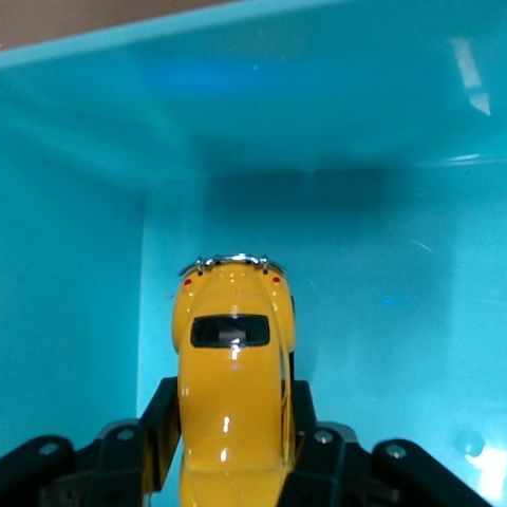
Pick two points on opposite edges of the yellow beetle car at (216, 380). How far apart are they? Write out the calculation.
True size: about 3.9 cm
Edges: (177, 380), (290, 380)
Size in the image = 290 - 177 = 113 px
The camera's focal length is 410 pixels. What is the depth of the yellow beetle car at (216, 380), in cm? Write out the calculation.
Distance from the camera = focal length * true size / size in the image = 410 * 3.9 / 113 = 14.2 cm
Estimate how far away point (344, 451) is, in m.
0.11
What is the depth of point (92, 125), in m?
0.14
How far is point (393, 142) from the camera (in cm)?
14.7
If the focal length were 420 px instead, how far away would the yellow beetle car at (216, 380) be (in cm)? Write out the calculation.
Distance from the camera = focal length * true size / size in the image = 420 * 3.9 / 113 = 14.5 cm
